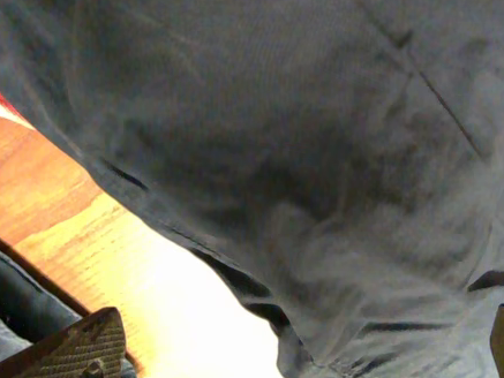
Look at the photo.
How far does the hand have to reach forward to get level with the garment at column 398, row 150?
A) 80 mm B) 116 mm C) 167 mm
A
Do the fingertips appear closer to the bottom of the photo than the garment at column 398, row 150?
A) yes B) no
A
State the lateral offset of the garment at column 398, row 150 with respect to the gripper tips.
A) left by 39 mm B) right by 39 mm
B
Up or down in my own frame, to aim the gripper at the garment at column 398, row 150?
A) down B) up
B
